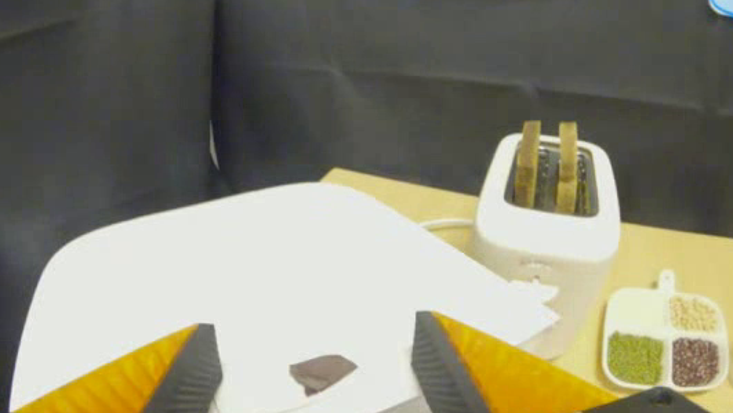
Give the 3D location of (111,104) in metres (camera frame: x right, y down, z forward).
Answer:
(-0.414, -0.177, 0.610)

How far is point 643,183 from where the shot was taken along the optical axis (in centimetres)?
62.2

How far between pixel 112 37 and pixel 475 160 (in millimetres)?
635

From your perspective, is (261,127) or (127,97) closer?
(127,97)

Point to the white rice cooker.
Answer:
(254, 283)

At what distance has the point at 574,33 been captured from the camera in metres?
0.54

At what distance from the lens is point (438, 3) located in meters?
0.57

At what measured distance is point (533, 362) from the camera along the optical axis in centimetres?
11.5

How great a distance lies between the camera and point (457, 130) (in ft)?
2.24

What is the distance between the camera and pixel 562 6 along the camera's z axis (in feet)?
1.71

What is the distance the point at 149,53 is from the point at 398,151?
0.47m

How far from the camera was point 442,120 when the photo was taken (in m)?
0.68

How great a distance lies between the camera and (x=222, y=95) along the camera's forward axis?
0.78m

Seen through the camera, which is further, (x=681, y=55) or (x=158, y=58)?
(x=158, y=58)

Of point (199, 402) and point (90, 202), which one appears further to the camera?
point (90, 202)

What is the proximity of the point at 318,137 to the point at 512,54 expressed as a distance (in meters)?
0.37

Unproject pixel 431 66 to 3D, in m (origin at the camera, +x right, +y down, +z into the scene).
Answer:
(0.103, -0.236, 0.634)

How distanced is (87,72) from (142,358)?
2.090 ft
